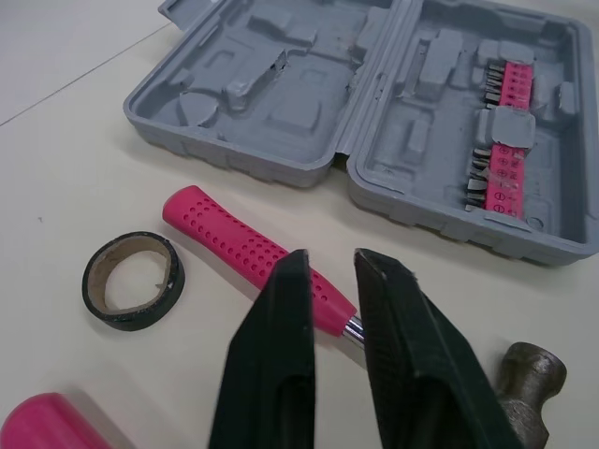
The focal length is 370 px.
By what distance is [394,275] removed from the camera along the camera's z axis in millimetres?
77

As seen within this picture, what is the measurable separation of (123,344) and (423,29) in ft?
0.94

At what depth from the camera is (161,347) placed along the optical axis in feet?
0.53

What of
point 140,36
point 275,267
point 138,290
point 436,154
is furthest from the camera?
point 140,36

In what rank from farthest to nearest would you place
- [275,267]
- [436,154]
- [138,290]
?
[436,154]
[138,290]
[275,267]

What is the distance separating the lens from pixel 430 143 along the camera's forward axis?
0.22 metres

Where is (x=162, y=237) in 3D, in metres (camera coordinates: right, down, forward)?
(-0.066, 0.006, 0.177)

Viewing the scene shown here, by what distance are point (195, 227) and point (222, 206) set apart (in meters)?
0.03

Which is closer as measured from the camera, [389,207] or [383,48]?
[389,207]

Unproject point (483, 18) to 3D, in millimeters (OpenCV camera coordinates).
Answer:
(132, -147, 261)

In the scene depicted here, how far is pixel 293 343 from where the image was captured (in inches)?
2.42

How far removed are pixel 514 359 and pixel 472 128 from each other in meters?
0.14

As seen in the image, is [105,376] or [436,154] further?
[436,154]

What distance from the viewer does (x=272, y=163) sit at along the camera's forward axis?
7.57 inches

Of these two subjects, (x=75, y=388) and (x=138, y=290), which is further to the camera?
(x=138, y=290)

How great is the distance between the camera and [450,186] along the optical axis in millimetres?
200

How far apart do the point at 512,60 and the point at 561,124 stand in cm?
6.3

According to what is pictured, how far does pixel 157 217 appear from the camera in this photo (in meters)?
0.20

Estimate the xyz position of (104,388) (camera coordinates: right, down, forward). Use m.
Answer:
(-0.081, 0.069, 0.153)

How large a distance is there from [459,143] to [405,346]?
0.19 meters

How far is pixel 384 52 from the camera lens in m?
0.23

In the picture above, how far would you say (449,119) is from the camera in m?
0.23
